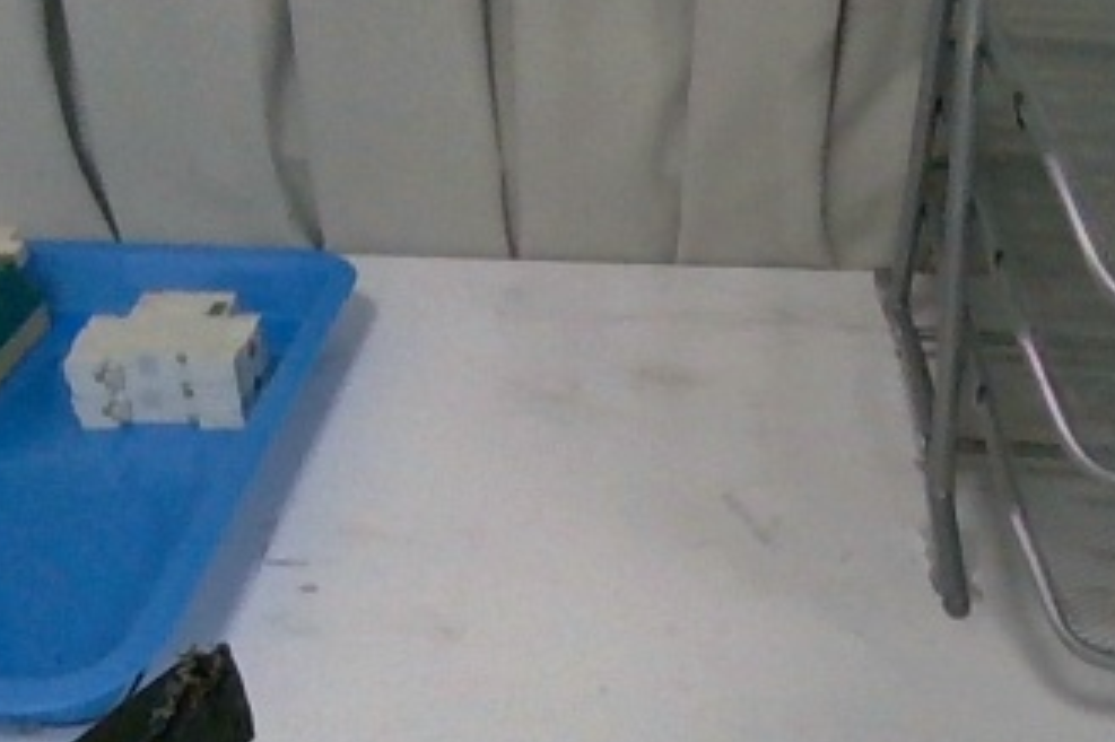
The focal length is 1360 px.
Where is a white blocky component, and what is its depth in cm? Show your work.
Location: (181, 360)
Edge pixels: (65, 362), (265, 357)
Size in pixels = √((265 - 65)² + (362 - 357)²) = 200 px
Actual size ≈ 8.5 cm
Distance from the camera = focal length × actual size / size in pixels = 1360 × 8.5 / 200 = 57.8 cm
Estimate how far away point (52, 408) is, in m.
0.622
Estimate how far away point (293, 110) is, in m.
0.721
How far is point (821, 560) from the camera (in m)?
0.536
